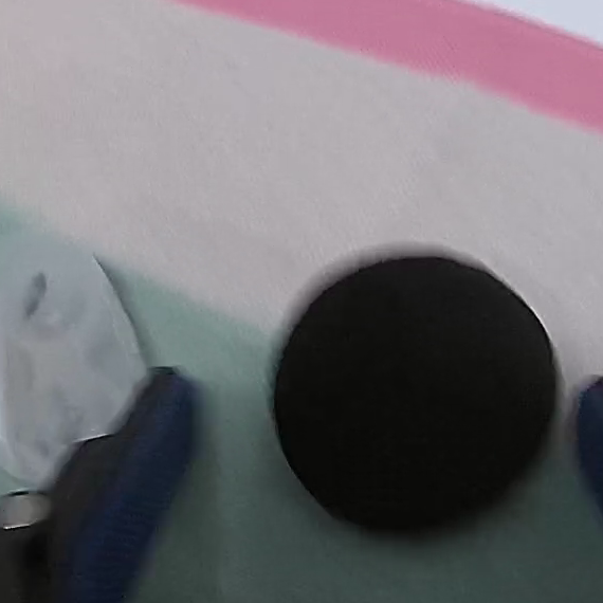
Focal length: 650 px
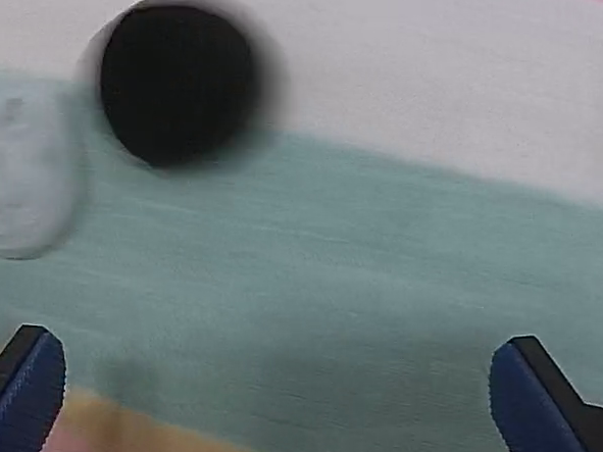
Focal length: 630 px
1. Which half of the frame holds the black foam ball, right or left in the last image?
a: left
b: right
a: left
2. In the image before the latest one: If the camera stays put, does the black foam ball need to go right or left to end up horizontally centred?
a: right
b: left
b: left
